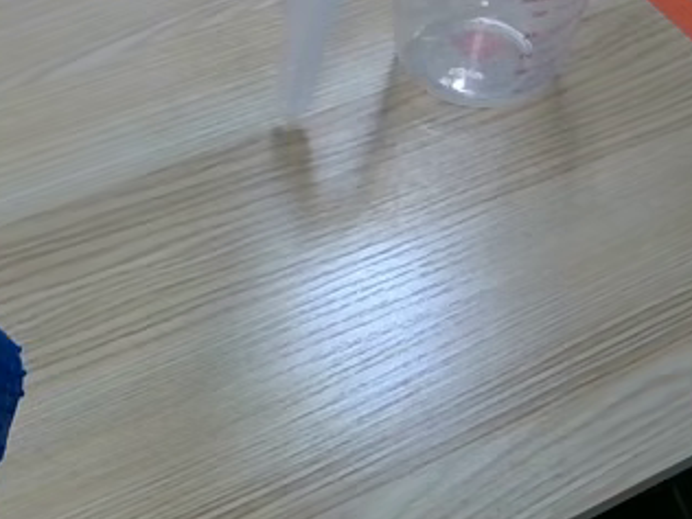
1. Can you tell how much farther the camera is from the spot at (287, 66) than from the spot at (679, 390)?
Approx. 0.051 meters
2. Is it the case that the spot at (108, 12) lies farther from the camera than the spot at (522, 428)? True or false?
True
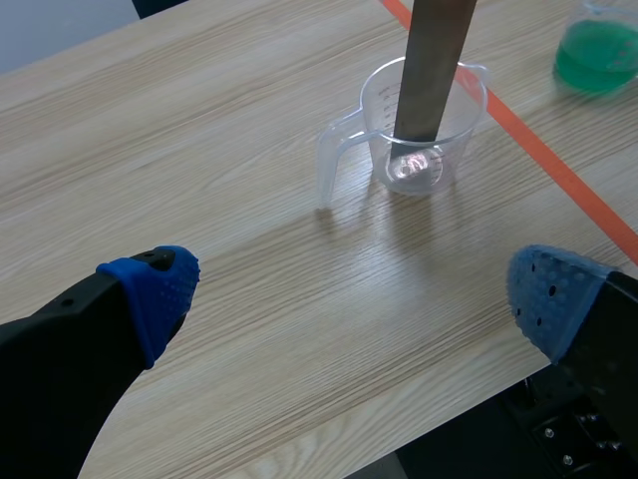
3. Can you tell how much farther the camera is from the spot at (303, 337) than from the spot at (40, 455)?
Approx. 0.246 meters
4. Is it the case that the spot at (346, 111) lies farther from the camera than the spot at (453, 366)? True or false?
True
